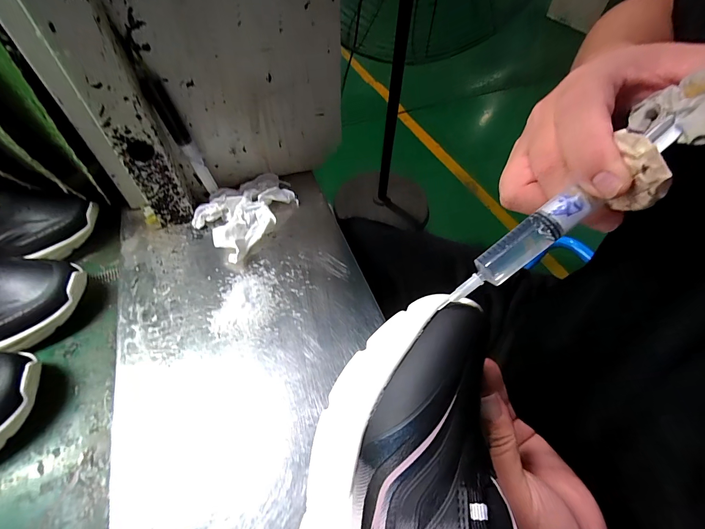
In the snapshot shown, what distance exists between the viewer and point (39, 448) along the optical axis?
0.264 meters

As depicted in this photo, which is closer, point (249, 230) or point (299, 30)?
point (299, 30)

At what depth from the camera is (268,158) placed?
0.403m

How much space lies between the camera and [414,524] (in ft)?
0.411

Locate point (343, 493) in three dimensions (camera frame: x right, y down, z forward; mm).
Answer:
(-4, 103, 147)

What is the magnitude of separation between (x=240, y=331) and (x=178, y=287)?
0.278 feet

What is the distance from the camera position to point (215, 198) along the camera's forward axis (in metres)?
0.373

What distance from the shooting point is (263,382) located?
276 millimetres

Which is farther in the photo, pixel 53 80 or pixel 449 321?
pixel 53 80

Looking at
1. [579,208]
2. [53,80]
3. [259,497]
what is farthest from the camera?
[53,80]

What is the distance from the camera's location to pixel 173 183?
0.340 m

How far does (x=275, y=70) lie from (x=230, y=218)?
163 mm

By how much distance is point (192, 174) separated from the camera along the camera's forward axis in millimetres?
381

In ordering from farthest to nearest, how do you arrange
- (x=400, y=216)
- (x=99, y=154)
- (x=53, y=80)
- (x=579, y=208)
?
(x=400, y=216), (x=99, y=154), (x=53, y=80), (x=579, y=208)

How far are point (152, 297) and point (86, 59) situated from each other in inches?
7.91

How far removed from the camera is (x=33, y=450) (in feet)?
0.864

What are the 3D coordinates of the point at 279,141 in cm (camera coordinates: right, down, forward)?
(-8.7, -14.8, 39.2)

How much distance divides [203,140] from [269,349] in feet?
0.785

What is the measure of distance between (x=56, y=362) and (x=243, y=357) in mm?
183

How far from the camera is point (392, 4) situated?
702 millimetres

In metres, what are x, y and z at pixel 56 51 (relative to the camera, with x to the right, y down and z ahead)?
(-0.209, -0.150, 0.230)

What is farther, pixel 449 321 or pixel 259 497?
pixel 259 497

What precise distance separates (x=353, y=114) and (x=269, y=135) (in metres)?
1.320
